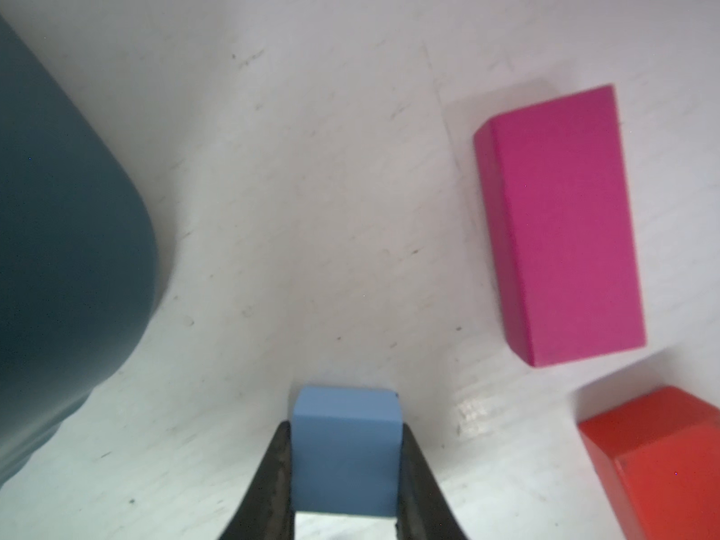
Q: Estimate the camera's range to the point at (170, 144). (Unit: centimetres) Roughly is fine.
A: It's roughly 9 cm from the lens.
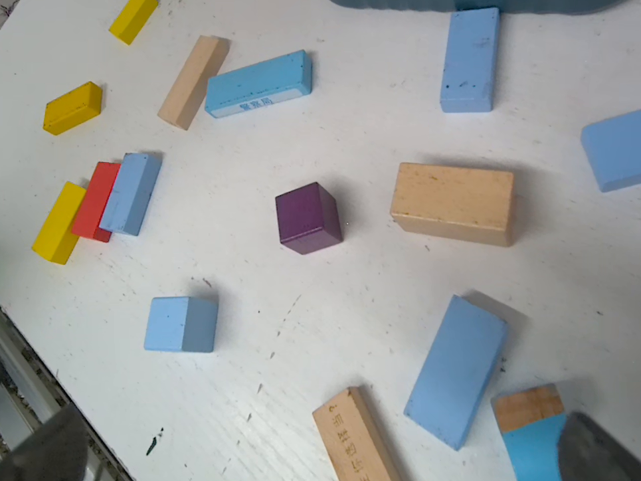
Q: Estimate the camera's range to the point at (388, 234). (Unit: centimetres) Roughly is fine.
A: It's roughly 27 cm from the lens.
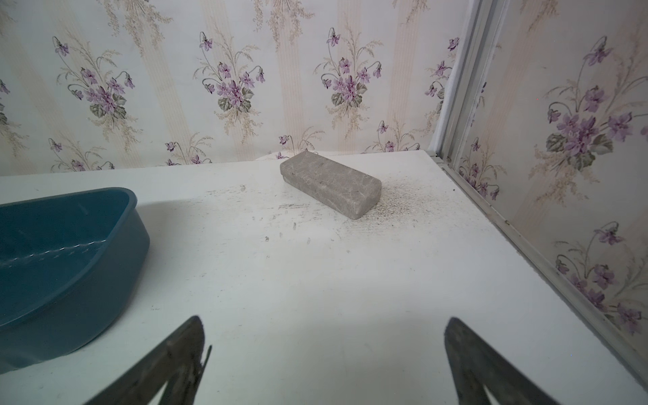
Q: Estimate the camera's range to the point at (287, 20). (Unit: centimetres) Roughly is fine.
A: It's roughly 40 cm from the lens.
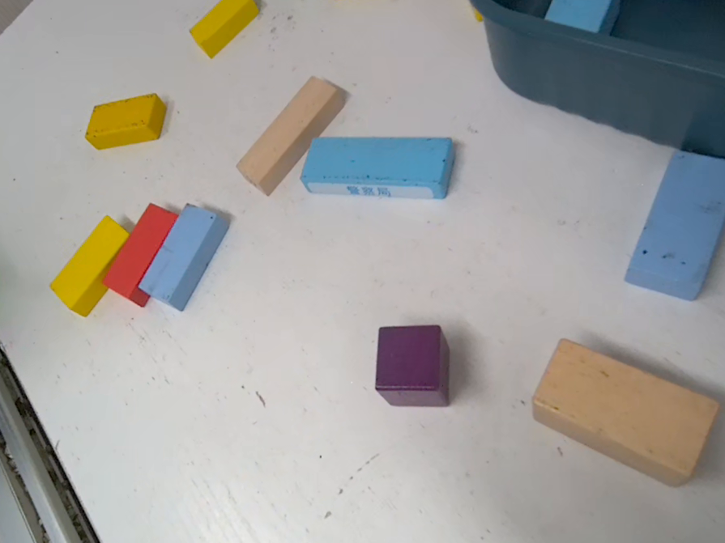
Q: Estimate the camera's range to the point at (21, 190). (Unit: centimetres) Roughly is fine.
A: It's roughly 43 cm from the lens.
